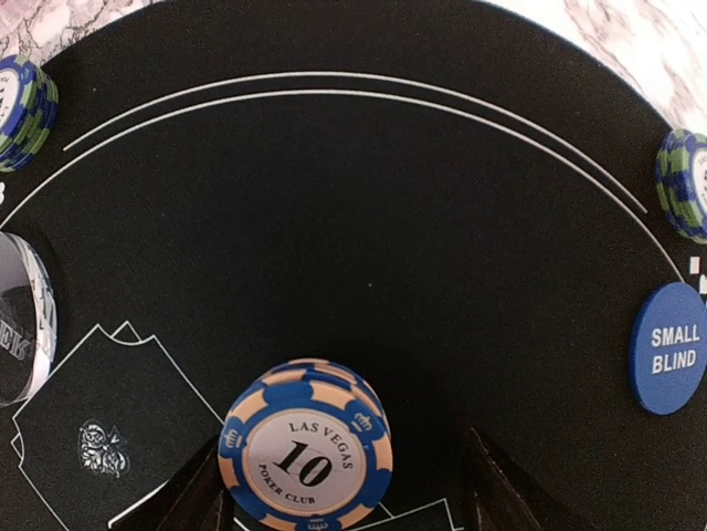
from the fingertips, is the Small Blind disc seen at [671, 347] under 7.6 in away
Yes.
